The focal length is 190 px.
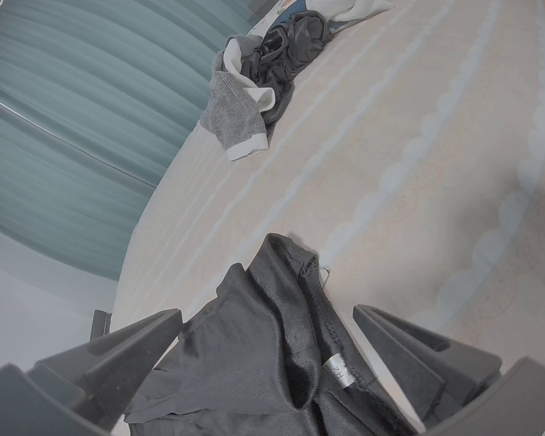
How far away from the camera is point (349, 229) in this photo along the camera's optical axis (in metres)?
0.128

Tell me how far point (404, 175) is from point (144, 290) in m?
0.594

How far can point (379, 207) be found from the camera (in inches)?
4.64

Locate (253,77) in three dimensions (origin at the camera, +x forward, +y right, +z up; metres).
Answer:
(0.267, -0.029, 0.235)

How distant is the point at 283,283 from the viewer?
0.126 meters

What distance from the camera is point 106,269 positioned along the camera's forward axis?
1.782 meters

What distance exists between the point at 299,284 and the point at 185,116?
1.548m

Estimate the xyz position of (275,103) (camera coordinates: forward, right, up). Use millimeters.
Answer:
(261, 6, 176)

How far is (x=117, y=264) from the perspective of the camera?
181.8cm

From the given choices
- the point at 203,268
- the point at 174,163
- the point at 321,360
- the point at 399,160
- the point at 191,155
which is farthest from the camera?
the point at 174,163

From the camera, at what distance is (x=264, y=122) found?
0.262 metres

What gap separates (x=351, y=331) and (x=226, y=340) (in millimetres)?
106

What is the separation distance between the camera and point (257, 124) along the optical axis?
0.250m

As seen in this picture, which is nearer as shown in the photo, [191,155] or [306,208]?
[306,208]

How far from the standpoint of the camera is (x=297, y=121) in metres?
0.230

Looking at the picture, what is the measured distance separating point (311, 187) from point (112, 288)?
9.373ft

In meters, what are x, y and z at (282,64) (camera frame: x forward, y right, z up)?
(0.281, 0.021, 0.280)

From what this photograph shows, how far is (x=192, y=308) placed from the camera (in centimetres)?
22.6

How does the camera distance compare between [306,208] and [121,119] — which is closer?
[306,208]

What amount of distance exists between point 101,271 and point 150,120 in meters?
1.998

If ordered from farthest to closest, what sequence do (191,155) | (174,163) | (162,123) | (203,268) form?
(162,123)
(174,163)
(191,155)
(203,268)

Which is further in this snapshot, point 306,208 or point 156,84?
point 156,84

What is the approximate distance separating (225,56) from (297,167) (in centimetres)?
23.4
